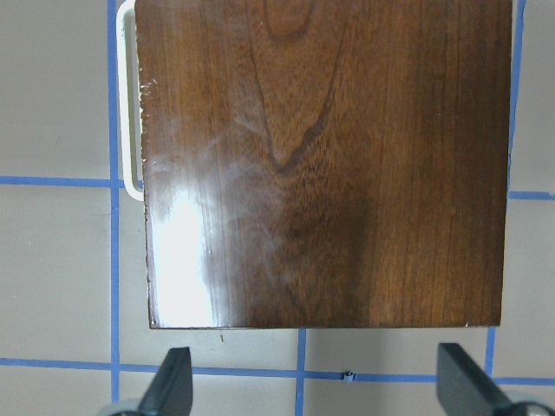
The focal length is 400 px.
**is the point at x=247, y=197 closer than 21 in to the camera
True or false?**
true

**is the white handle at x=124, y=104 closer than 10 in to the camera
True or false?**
false

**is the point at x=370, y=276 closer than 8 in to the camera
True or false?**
false

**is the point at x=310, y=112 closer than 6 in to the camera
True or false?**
false

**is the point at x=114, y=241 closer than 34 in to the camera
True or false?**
true

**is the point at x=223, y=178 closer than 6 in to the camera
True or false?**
false

